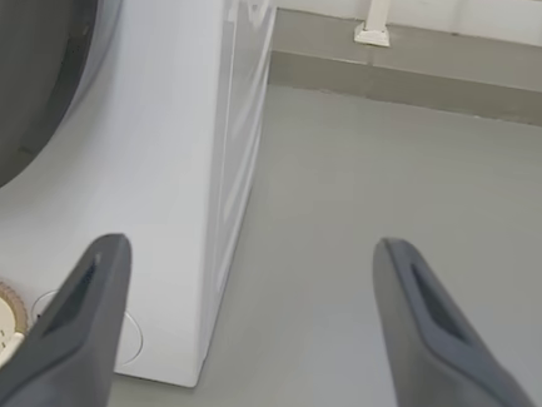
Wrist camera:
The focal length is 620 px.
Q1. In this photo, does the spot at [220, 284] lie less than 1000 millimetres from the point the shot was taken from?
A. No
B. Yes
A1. B

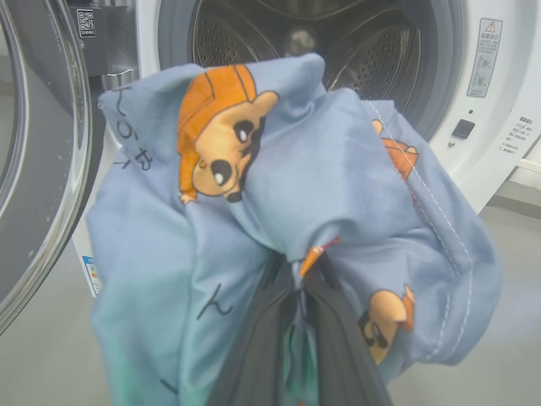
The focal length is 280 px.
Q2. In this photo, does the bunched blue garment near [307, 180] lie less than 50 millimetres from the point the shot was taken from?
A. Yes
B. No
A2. B

